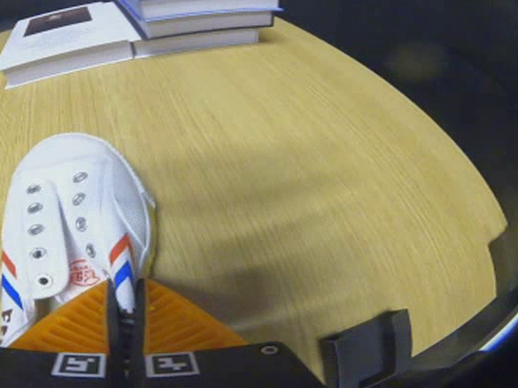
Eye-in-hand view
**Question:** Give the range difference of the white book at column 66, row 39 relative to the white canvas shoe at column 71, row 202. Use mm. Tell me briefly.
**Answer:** The white book at column 66, row 39 is farther by 162 millimeters.

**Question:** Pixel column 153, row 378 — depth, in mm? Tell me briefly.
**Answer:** The camera is 64 millimeters from pixel column 153, row 378.

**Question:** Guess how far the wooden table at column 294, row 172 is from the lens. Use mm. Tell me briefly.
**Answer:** Approximately 259 millimeters.

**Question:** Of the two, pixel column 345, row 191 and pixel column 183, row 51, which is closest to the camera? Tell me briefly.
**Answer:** It's pixel column 345, row 191.

